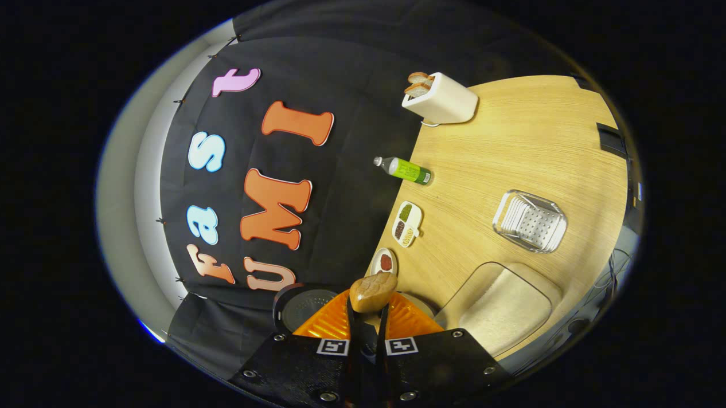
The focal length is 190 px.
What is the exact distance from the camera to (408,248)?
25.09 inches

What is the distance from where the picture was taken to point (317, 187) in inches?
30.83

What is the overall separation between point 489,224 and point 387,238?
55.2 centimetres

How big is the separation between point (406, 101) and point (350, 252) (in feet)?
2.70

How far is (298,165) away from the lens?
73.3 centimetres

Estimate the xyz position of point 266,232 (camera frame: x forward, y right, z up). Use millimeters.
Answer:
(784, -469, -157)

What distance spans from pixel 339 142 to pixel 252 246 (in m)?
0.72

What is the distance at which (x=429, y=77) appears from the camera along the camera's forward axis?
13.88 inches

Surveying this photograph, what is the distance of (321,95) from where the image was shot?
0.64 meters

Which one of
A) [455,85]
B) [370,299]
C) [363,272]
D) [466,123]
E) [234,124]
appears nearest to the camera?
[370,299]

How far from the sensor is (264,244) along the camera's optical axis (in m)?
0.80

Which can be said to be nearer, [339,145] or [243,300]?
[339,145]

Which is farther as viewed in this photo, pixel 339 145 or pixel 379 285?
pixel 339 145

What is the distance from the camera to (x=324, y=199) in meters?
0.81

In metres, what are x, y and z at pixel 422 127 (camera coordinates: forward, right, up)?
(0.740, 0.272, 0.402)

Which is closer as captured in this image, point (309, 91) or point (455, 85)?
point (455, 85)

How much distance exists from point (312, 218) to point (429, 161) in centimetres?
57.8

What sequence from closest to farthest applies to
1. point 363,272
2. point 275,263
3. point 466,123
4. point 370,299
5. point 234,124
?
point 370,299 < point 466,123 < point 234,124 < point 275,263 < point 363,272

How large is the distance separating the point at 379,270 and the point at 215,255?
36.53 inches

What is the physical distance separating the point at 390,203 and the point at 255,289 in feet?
3.43

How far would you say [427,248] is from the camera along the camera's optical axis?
20.81 inches

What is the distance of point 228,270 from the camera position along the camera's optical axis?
0.80 meters

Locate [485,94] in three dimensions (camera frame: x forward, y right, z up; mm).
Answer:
(355, 366, 379)
